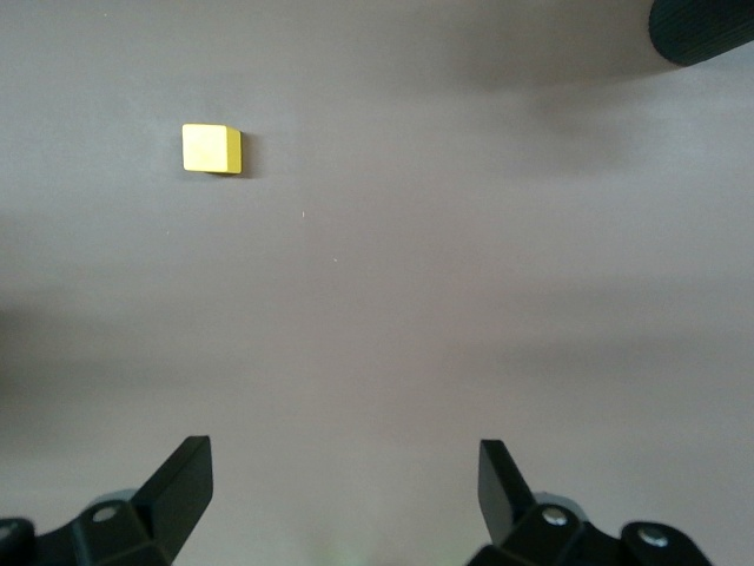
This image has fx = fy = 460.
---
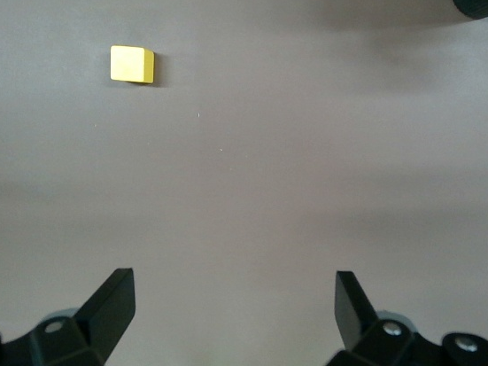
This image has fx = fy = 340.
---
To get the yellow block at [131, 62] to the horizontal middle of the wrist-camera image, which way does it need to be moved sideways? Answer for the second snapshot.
right
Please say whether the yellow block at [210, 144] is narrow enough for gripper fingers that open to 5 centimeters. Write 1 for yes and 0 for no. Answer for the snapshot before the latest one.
0
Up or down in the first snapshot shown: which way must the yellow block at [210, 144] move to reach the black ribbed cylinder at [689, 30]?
up
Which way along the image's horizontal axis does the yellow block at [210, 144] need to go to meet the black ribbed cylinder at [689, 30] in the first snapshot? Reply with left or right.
right
